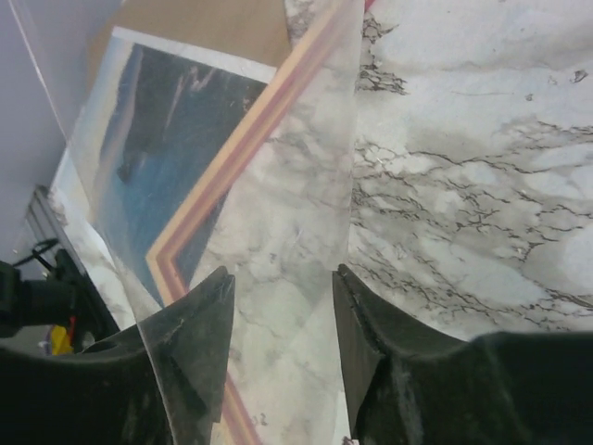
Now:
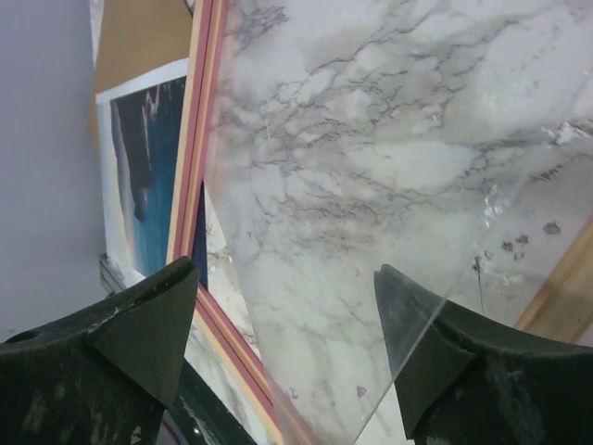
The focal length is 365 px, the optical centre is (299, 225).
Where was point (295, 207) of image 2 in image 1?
[340, 256]
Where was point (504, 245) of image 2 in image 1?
hidden
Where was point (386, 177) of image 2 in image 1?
[453, 275]
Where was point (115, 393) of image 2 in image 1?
on the gripper
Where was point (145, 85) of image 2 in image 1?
[194, 57]
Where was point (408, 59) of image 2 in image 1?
[514, 193]
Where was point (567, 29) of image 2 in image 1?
out of view
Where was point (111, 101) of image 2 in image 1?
[136, 45]
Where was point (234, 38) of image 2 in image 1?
[333, 75]
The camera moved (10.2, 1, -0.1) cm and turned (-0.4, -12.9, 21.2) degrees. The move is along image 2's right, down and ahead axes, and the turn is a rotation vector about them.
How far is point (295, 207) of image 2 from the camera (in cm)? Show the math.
Match in image 1: (340, 256)
Lens distortion: small
With the camera's turn undone = (340, 256) rotated by (0.4, 12.9, -21.2) degrees = (434, 222)
Parallax in x = 434 - 295 = 139 px
Pixels from centre = 434 - 299 = 135 px
Depth = (focal length · move right - pixels from centre · move ahead) / parallax = (365 · 10.2 - 135 · (-0.1)) / 139 = (3723 - (-13.5)) / 139 = 3736.5 / 139 = 26.9 cm
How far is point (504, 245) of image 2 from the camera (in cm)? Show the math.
Match in image 1: hidden, so can't triangulate
Depth by eye ≈ 16.1 cm
